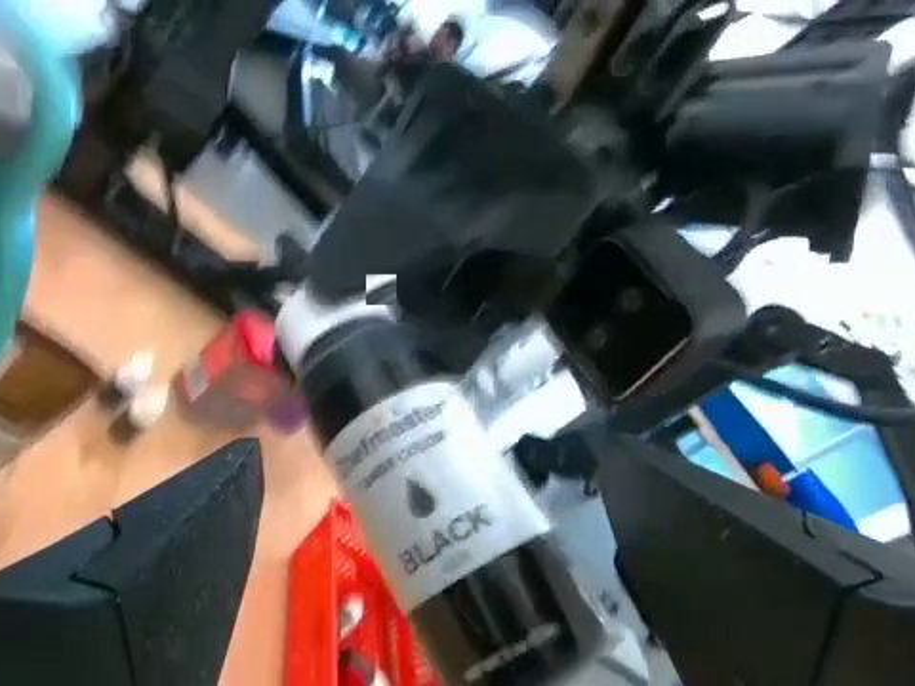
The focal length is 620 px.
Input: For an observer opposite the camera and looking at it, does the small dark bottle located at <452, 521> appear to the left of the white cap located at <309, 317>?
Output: yes
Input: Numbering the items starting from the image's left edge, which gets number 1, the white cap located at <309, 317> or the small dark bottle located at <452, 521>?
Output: the white cap
